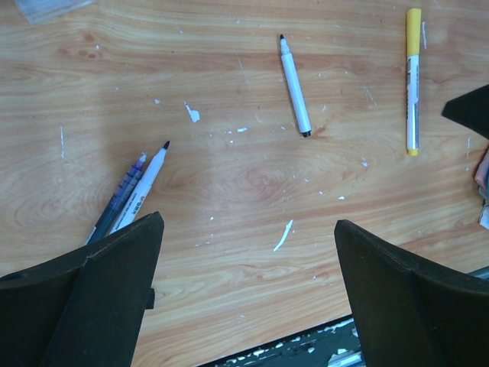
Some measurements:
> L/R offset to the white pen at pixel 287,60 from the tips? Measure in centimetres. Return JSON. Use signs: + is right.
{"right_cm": 2.9}
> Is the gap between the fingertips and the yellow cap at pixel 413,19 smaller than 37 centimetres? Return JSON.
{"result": true}
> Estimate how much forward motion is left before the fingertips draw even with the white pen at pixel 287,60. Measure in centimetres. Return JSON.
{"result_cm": 15.6}
